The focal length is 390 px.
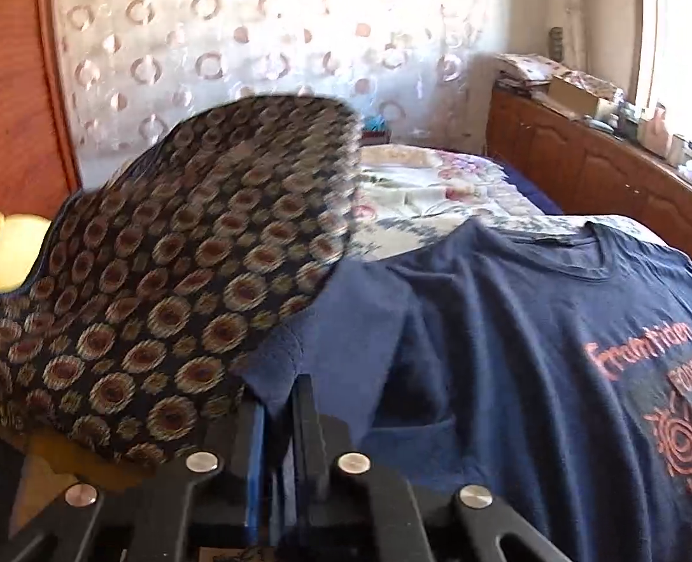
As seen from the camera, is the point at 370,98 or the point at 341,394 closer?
the point at 341,394

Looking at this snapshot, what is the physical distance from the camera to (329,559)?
0.369 ft

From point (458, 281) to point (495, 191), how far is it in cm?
103.6

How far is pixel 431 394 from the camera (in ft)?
0.66

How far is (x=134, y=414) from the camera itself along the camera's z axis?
10.6cm

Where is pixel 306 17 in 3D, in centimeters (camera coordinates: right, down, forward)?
(-13.5, -126.3, 157.7)

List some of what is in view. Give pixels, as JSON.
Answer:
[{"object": "cluttered wooden cabinet", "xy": [639, 182]}]

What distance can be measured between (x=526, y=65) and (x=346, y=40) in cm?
93.6

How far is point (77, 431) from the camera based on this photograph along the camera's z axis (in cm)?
10.2

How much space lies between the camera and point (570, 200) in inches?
62.20

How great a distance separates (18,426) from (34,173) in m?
0.87

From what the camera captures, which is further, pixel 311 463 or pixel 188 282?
pixel 188 282

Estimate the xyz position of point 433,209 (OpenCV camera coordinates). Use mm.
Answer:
(236, -187, 1017)

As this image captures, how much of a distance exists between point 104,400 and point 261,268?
3.05 inches

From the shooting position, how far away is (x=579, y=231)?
40.6 centimetres

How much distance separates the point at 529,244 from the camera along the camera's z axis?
36.3 centimetres

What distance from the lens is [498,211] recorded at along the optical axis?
1060 millimetres

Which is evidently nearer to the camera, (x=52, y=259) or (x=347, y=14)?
(x=52, y=259)
